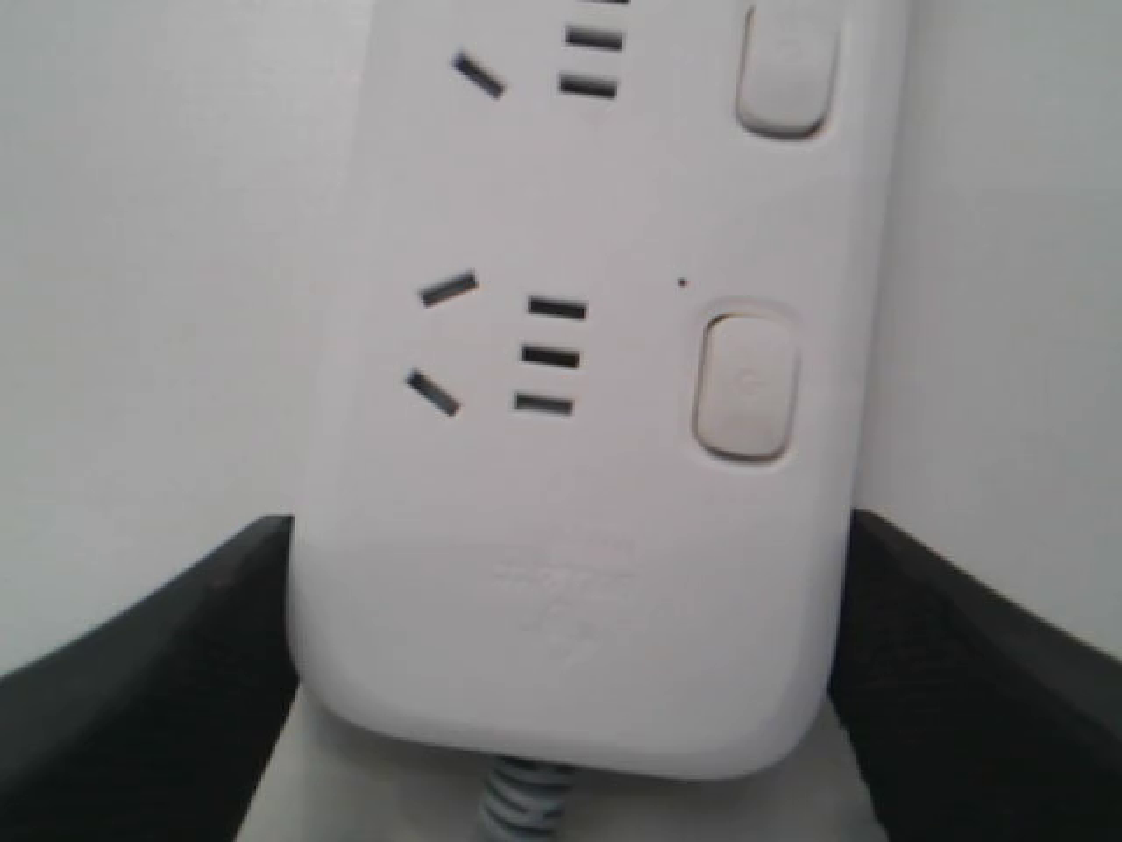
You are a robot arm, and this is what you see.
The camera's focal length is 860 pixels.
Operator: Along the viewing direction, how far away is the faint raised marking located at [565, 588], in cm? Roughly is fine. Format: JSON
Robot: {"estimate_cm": 11}
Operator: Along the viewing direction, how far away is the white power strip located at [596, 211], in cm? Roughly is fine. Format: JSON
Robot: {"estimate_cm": 11}
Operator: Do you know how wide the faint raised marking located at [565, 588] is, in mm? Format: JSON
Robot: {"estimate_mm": 14}
